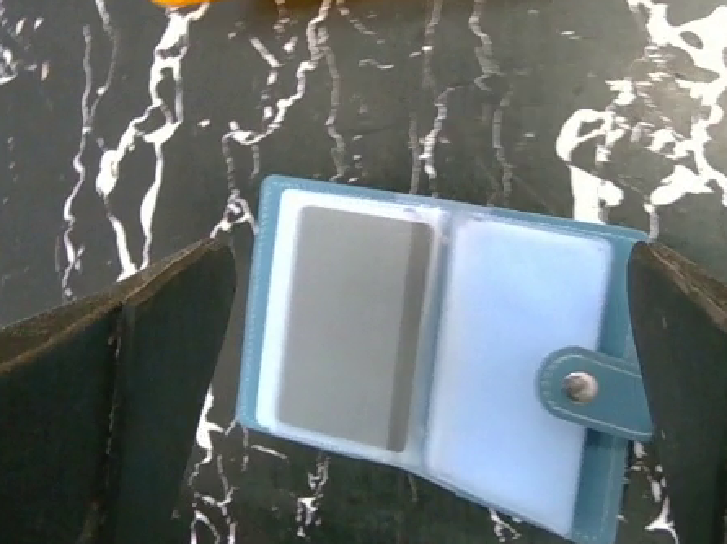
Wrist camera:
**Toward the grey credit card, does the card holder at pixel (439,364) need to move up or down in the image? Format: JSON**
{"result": "up"}

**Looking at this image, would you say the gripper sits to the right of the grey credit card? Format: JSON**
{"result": true}

